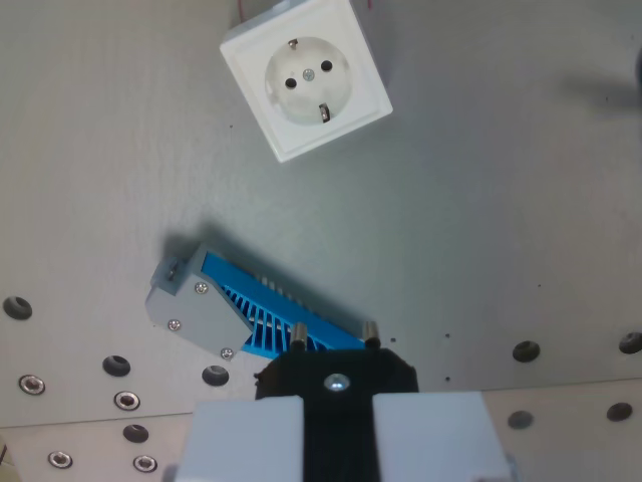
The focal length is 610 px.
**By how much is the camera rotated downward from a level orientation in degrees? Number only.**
64

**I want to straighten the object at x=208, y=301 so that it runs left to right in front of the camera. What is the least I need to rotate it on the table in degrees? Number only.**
34

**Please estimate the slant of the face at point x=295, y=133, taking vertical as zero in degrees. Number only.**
88

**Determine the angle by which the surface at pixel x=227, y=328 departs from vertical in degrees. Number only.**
87

